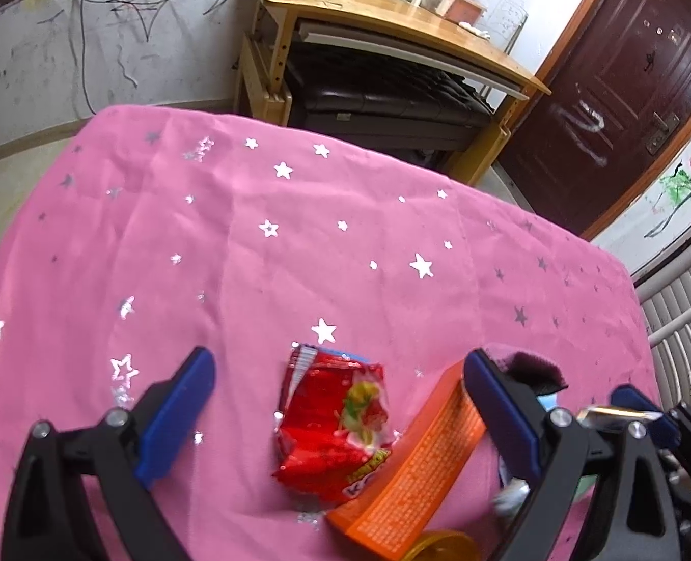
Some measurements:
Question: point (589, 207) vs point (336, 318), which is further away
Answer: point (589, 207)

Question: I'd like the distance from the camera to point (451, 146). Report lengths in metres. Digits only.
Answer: 1.186

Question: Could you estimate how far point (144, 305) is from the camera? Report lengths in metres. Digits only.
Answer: 0.113

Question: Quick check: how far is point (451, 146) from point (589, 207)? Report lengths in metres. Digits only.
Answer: 0.871

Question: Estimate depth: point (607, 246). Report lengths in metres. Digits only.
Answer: 1.178

